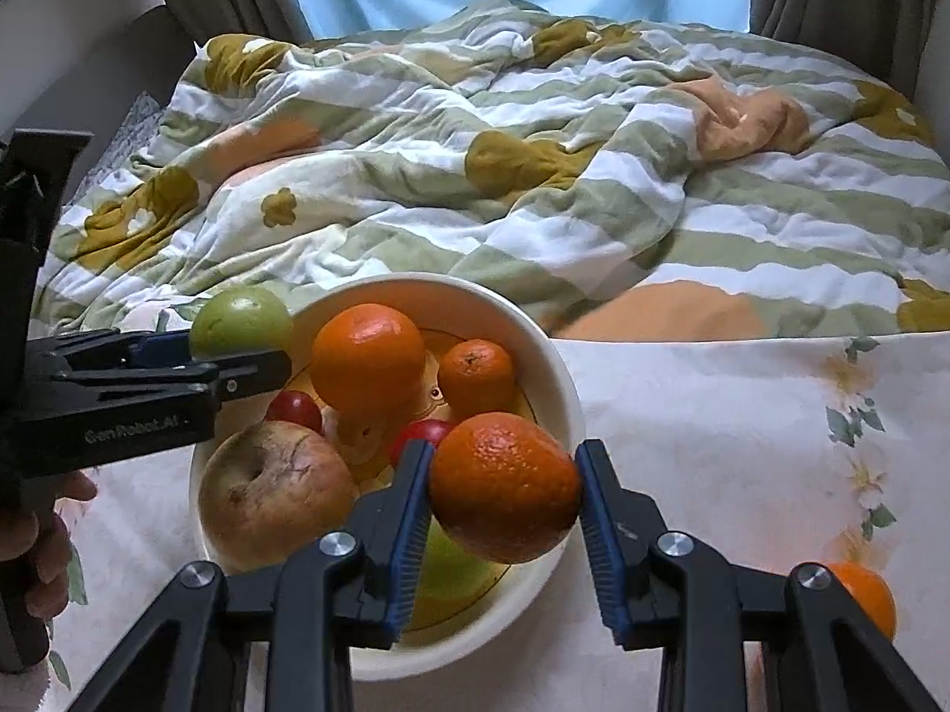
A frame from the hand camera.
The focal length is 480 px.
Shifting the white floral cloth near x=773, y=426 onto where the bowl near x=556, y=380 is means going, along the camera's axes, 4.3 inches left, 1.0 inches up and 0.1 inches back.
The yellowish apple, compared to the mandarin, appears on the left side in the image.
Vertical direction in the photo, the yellowish apple to the bowl near x=556, y=380: up.
Against the mandarin, in depth from the camera, the white floral cloth near x=773, y=426 is farther.
depth from camera, the mandarin vs the yellowish apple: closer
